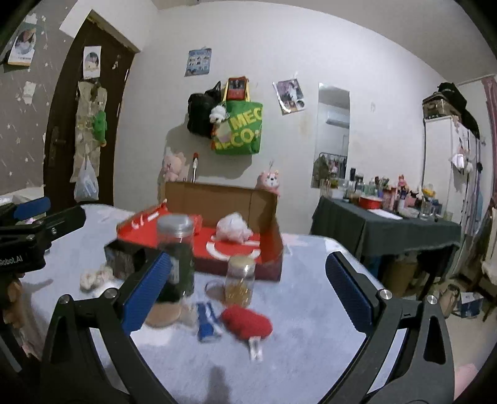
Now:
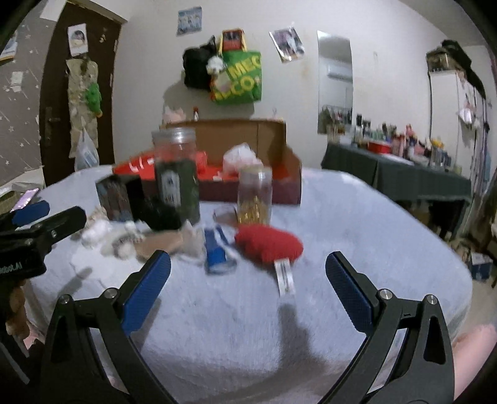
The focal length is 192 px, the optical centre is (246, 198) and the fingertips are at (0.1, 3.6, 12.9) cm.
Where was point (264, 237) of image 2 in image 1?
[243, 319]
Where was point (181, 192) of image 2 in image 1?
[180, 273]
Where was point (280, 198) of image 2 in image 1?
[262, 276]
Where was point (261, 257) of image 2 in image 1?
[240, 333]
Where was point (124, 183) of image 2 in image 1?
[131, 255]
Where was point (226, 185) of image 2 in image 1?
[217, 263]
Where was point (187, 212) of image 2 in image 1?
[184, 288]
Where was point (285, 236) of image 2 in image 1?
[260, 319]
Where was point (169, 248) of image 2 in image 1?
[170, 319]
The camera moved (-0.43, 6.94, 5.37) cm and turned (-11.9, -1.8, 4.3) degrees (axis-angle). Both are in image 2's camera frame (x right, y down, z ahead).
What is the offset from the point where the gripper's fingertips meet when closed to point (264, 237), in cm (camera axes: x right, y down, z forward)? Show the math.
Match in image 1: (243, 319)
Lens distortion: too large to triangulate
Depth ≈ 18.1 cm
Right of the camera = (x − centre x) × depth / focal length = (264 − 246) × 18.1 / 192 = 1.7 cm
Down from the camera = (y − centre y) × depth / focal length = (237 − 198) × 18.1 / 192 = 3.7 cm
From the fingertips = (right, down, depth) − fingertips = (1.7, 3.7, 18.1) − (0.1, 3.6, 12.9) = (1.6, 0.1, 5.2) cm
If I closed now, would that point be between the fingertips? no
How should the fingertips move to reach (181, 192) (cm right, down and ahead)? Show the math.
Match in image 1: (180, 273)
Lens distortion: too large to triangulate
Depth ≈ 22.1 cm
Right of the camera ≈ -7.9 cm
Down from the camera ≈ -0.8 cm
From the fingertips = (right, down, depth) − fingertips = (-7.9, -0.8, 22.1) − (0.1, 3.6, 12.9) = (-8.0, -4.4, 9.2) cm
If I closed now, would that point be between the fingertips? no
